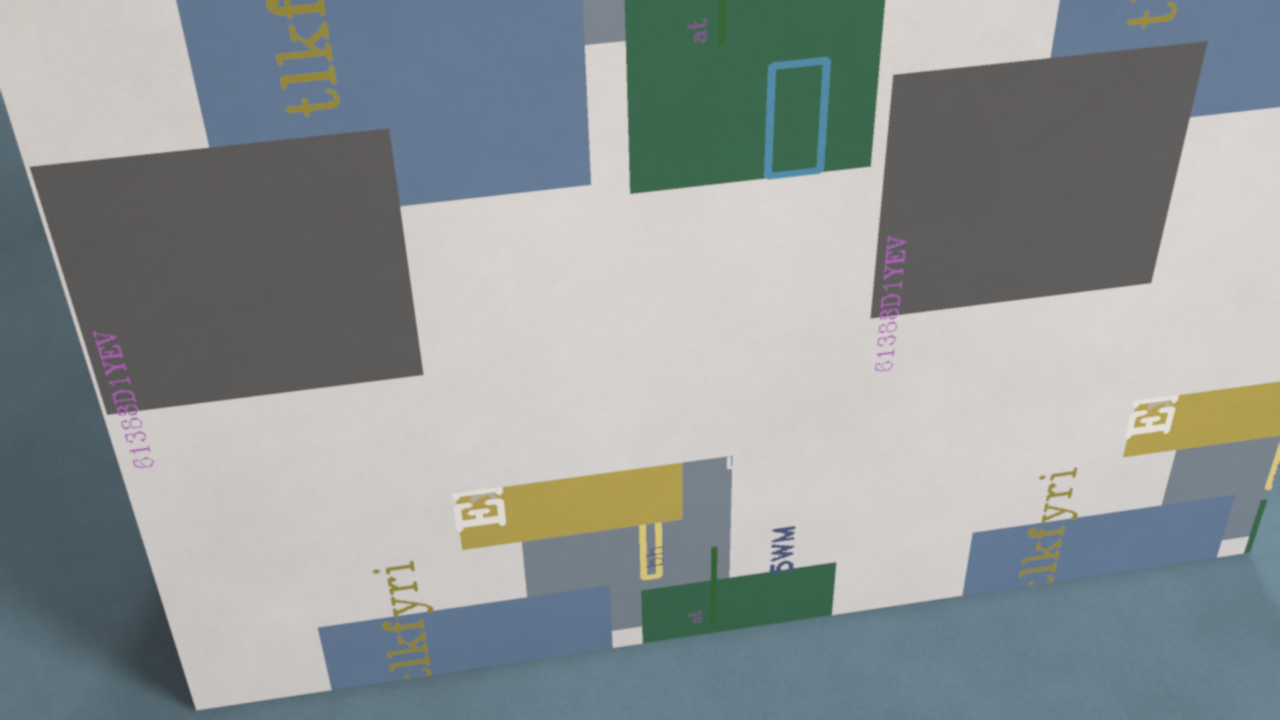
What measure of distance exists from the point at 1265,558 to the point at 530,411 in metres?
0.159

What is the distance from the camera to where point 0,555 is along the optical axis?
0.324 metres

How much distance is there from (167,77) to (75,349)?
18.4 cm

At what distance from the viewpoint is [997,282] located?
260 mm

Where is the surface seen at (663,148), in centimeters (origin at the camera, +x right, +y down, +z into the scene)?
(0.3, -3.1, 23.2)

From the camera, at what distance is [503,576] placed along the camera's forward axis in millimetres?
283

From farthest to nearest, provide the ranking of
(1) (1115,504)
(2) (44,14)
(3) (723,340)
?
(1) (1115,504), (3) (723,340), (2) (44,14)

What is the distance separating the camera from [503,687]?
29.5 cm

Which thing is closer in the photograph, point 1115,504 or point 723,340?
point 723,340

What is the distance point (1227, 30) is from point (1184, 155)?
0.072 feet

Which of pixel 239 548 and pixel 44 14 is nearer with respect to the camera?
pixel 44 14

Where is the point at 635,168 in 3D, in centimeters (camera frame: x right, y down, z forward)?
(-0.1, -2.9, 23.3)

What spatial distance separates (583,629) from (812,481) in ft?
0.173

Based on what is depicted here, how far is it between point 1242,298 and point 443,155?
14.2cm

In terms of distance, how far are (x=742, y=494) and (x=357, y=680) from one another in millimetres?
81

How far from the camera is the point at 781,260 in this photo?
249 millimetres

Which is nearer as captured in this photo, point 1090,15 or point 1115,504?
point 1090,15

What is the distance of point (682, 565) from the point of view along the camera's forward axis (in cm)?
28.9

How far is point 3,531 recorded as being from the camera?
1.080 ft

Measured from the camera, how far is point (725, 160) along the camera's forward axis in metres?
0.235

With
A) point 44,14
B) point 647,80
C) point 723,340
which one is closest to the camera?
point 44,14

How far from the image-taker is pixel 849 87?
0.231 meters

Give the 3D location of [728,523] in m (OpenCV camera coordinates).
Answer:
(0.016, 0.030, 0.285)
